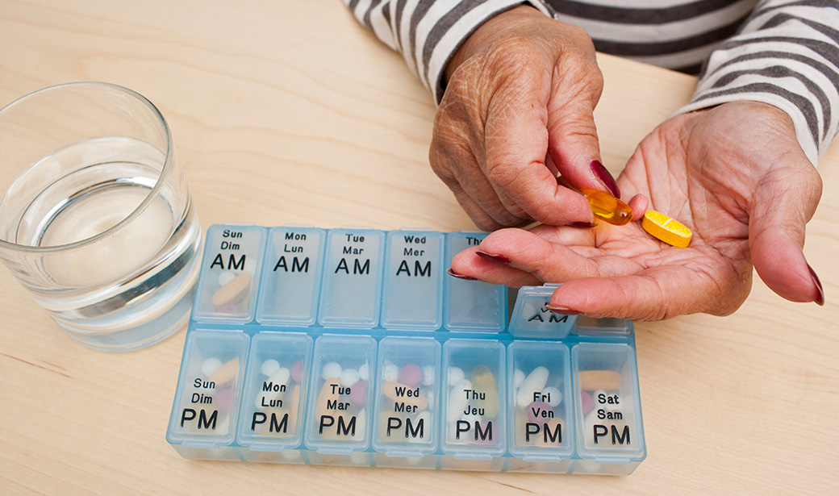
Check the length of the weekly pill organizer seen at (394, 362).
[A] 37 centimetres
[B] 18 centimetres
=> [B] 18 centimetres
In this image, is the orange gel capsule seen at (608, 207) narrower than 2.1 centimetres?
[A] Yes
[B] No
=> [A] Yes
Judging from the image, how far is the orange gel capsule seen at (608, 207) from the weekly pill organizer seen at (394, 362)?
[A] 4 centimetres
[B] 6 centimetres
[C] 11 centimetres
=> [C] 11 centimetres
